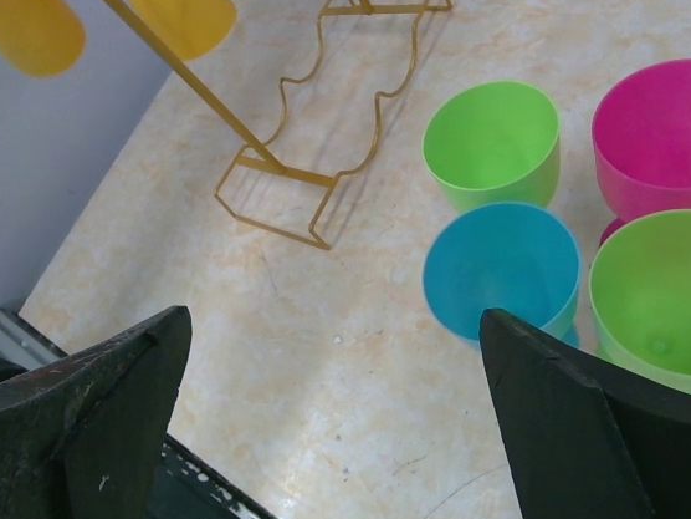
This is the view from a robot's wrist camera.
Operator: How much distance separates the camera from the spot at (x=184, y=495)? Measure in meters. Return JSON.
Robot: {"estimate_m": 0.472}
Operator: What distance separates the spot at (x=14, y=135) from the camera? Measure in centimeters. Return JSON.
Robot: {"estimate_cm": 70.0}
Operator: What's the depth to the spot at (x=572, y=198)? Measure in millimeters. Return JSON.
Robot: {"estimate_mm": 430}
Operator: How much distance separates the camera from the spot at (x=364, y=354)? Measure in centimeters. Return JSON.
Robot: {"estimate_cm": 45.5}
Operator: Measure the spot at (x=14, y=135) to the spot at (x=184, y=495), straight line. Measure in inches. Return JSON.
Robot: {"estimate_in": 22.5}
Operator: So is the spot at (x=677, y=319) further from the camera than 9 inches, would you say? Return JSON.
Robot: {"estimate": true}
